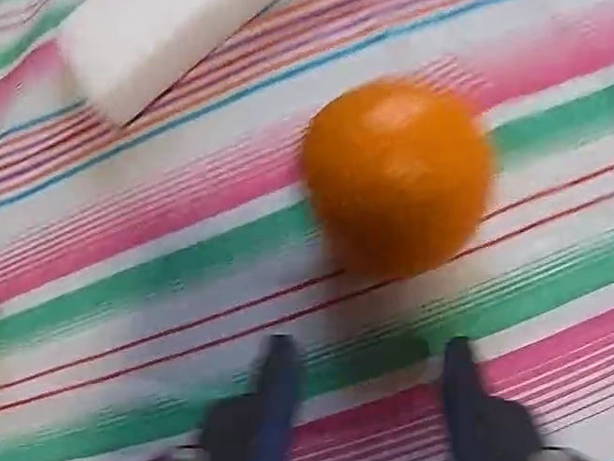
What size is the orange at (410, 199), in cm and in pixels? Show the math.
True size ≈ 4.6 cm
Edges: (365, 83), (437, 266)
Size in pixels = √((437 - 365)² + (266 - 83)²) = 197 px
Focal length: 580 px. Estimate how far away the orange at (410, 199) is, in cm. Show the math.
Depth = focal length · true size / size in pixels = 580 · 4.6 / 197 = 13.5 cm
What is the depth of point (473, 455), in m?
0.08
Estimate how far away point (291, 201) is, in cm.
17.7
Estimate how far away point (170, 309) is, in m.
0.17
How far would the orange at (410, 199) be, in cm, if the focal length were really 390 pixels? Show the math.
Depth = focal length · true size / size in pixels = 390 · 4.6 / 197 = 9.1 cm
